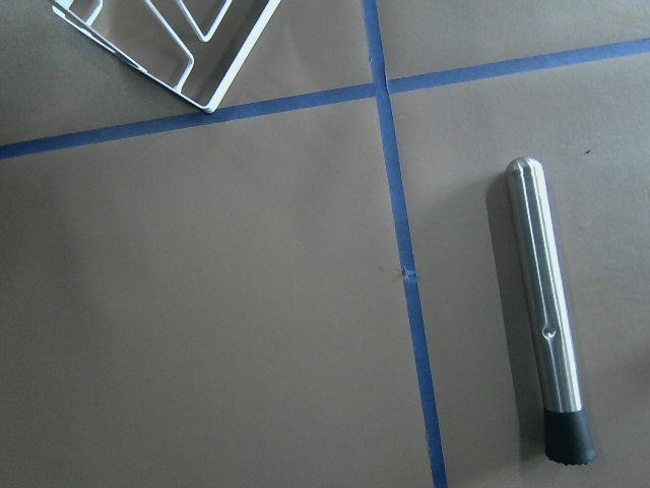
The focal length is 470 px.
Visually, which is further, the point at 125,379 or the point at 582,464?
the point at 125,379

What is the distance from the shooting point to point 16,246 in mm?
344

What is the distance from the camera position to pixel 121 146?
13.39 inches

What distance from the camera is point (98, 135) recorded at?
1.116 feet

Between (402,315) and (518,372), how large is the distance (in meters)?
0.092

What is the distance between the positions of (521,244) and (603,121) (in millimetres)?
106

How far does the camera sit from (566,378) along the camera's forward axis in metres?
0.315

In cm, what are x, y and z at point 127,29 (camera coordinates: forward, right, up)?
(33.6, -14.1, 15.4)

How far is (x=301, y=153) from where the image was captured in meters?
0.337

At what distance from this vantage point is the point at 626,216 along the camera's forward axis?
331 mm

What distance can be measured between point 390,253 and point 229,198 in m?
0.122

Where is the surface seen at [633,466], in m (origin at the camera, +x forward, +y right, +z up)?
(0.336, 0.221, -0.157)

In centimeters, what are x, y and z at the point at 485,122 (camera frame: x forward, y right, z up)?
(33.2, 11.3, 8.7)

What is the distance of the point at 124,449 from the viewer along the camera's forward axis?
0.346 metres

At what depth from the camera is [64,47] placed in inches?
13.35

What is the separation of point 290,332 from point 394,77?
0.642 feet

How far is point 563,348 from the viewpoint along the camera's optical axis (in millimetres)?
315

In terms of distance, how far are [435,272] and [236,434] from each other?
7.30 inches

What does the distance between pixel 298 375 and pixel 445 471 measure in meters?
0.127
